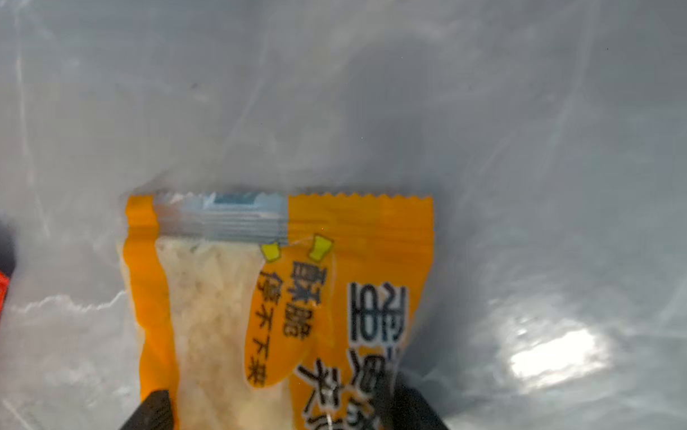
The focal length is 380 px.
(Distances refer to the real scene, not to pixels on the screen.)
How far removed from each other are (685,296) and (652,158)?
27 millimetres

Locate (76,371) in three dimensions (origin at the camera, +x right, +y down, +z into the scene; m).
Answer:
(-0.089, 0.049, 0.115)

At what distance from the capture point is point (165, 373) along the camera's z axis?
0.09 meters

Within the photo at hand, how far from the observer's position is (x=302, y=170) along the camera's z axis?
0.09 m

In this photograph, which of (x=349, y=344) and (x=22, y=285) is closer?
(x=349, y=344)

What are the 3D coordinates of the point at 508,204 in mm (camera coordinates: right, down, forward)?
(33, -2, 86)

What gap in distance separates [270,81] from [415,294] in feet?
0.18

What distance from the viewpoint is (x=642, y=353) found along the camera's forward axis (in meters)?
0.09

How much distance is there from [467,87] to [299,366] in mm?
66

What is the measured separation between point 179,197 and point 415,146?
2.34 inches

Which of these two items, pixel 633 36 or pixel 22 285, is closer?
pixel 633 36

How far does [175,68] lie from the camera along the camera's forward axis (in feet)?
0.28

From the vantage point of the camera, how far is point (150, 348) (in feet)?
0.32

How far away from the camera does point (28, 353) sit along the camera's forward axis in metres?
0.12

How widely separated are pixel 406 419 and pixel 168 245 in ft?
0.22

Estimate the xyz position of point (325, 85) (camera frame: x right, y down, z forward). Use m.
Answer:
(-0.005, -0.027, 0.084)

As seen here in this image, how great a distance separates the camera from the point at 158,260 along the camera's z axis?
0.09m

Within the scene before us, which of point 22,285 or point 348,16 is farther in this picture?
point 22,285

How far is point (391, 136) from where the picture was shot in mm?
85

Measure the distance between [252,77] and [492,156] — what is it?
0.05 meters

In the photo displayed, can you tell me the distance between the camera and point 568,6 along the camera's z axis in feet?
0.25
